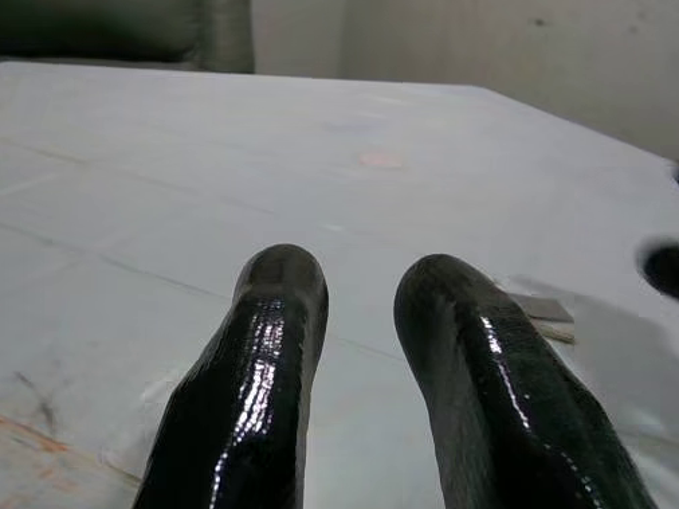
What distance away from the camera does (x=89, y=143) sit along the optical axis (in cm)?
47.9

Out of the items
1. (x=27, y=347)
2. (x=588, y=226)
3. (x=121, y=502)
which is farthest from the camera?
(x=588, y=226)

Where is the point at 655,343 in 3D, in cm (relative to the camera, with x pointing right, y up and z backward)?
(17.5, -4.9, -30.9)

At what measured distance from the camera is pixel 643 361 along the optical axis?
0.29m

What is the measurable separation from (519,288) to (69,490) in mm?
265

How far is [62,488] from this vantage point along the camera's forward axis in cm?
18.5

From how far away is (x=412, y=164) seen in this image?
537 millimetres

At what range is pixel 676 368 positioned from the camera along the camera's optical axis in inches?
11.46

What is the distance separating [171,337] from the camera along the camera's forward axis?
26.0cm

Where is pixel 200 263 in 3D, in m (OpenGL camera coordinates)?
(-0.082, -0.006, -0.321)

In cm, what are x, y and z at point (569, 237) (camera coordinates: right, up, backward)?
(17.6, 1.3, -42.3)

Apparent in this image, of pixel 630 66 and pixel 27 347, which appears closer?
pixel 27 347

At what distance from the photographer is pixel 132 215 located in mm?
364

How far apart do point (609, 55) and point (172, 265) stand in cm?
86.3

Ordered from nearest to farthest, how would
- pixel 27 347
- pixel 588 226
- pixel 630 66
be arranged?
pixel 27 347
pixel 588 226
pixel 630 66

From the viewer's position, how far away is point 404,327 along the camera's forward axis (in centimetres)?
10.1

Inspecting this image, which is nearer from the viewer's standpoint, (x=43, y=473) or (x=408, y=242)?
(x=43, y=473)

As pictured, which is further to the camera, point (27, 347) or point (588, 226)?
point (588, 226)

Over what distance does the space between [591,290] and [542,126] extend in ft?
1.66

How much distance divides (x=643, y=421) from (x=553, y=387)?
22.8 cm

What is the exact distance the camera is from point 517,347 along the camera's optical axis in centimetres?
7.0

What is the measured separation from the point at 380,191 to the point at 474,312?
0.39 meters

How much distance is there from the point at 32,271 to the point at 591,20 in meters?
0.95
